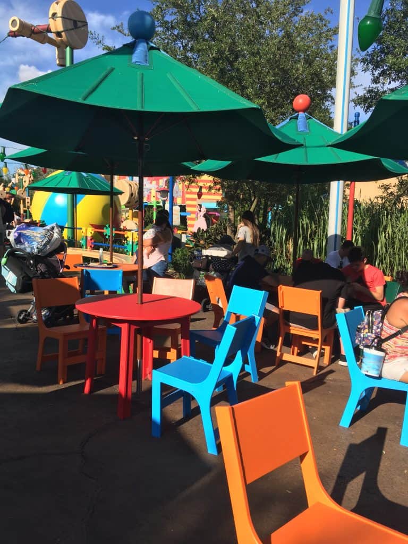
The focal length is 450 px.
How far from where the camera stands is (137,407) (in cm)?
384

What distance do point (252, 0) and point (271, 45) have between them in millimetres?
1795

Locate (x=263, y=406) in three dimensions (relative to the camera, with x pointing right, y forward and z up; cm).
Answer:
(22, 170, -51)

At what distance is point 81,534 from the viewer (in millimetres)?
2287

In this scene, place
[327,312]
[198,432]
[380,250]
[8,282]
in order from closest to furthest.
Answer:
[198,432], [327,312], [8,282], [380,250]

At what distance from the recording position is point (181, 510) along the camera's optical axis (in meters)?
2.50

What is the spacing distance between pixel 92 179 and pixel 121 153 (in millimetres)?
4131

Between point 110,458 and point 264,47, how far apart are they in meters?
10.5

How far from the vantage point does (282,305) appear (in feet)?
16.3

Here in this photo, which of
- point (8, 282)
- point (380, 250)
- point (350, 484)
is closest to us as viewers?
point (350, 484)

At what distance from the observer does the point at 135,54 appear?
135 inches

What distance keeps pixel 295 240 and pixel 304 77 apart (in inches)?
261

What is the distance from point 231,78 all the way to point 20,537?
1096cm

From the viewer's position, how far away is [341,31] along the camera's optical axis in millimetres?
7547

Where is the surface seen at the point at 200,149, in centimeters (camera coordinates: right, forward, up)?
(-4, 493, 135)

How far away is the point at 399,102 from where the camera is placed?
2.91 metres

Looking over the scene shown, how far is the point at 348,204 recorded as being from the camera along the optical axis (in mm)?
10102

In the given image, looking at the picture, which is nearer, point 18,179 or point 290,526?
point 290,526

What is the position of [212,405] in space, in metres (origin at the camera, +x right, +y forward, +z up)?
(0.08, 3.98, -1.18)

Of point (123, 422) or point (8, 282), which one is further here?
point (8, 282)

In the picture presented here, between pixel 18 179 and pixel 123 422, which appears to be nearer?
pixel 123 422

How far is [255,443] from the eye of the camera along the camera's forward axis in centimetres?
163

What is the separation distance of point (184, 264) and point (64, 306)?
531cm
